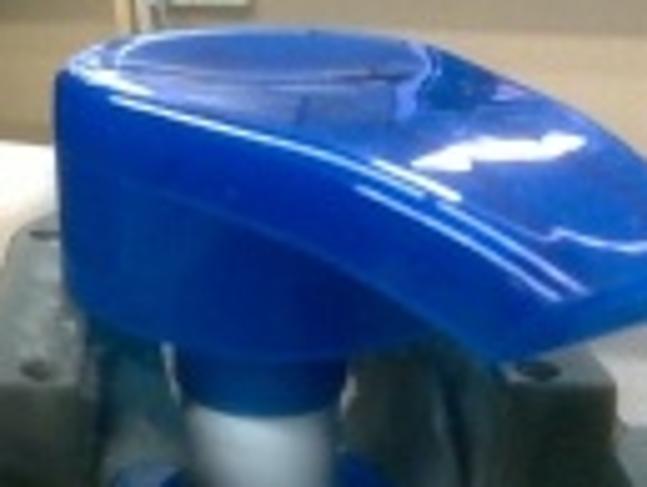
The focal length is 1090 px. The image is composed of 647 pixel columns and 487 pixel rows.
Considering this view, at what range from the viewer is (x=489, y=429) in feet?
0.271

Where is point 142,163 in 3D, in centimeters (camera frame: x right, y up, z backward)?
(-1.3, 0.6, -7.5)

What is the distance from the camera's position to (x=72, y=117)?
79 mm

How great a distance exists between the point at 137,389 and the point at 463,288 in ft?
0.107

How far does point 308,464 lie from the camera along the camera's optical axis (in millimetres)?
85

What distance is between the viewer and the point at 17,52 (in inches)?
65.61

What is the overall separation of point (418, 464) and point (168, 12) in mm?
1508

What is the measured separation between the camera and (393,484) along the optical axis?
0.095 metres

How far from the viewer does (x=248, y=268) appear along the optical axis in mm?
76

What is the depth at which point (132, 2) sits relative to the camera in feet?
5.091

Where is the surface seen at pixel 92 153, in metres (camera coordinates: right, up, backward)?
(-0.017, 0.007, -0.078)

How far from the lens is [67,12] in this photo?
1.601 metres

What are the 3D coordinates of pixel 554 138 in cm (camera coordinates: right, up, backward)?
(1.6, 0.8, -8.1)

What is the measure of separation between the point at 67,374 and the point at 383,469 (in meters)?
0.031

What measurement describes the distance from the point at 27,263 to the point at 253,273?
26mm

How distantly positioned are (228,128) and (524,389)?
28 millimetres

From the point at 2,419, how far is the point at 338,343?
0.97 inches

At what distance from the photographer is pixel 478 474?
0.275 feet
